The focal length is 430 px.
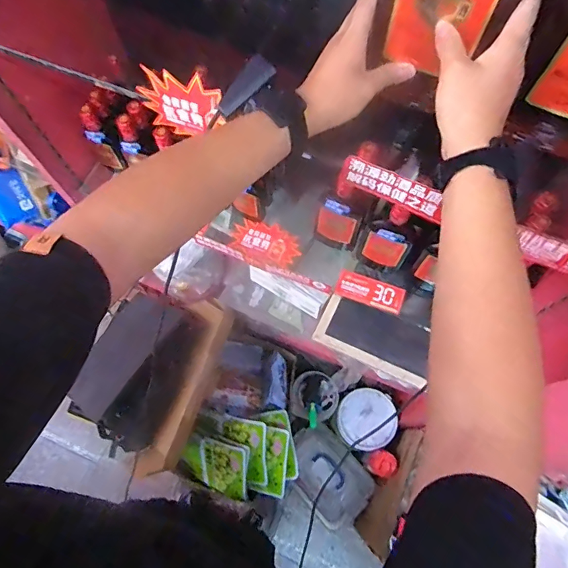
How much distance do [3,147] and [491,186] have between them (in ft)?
3.882

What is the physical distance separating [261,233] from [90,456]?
3.483 feet

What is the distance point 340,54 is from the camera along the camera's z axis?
41.7 centimetres

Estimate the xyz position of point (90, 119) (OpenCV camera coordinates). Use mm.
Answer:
(-322, -275, 723)

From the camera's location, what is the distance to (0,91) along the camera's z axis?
2.115ft

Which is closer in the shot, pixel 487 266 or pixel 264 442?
pixel 487 266

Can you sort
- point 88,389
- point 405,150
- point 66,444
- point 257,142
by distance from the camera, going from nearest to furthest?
point 257,142, point 405,150, point 88,389, point 66,444

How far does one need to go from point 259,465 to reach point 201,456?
14.1 cm

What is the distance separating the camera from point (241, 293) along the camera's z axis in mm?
917

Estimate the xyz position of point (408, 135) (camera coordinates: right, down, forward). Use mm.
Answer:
(167, -199, 581)

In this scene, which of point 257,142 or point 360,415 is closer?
point 257,142

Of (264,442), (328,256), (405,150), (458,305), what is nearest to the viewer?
(458,305)

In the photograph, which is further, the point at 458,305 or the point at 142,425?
the point at 142,425

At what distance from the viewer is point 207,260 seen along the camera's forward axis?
0.967 meters

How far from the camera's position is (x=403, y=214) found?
0.625 metres

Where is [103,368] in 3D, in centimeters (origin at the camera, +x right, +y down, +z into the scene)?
(-48.1, 22.6, 115.0)

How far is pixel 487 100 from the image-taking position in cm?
34.7

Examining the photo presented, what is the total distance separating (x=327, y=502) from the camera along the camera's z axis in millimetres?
1273

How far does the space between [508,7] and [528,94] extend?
0.273ft

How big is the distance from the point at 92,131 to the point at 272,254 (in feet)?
1.231

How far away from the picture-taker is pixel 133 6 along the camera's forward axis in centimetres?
77.4

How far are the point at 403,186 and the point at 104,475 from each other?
1.384 m

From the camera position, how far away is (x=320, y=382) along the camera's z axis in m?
1.194
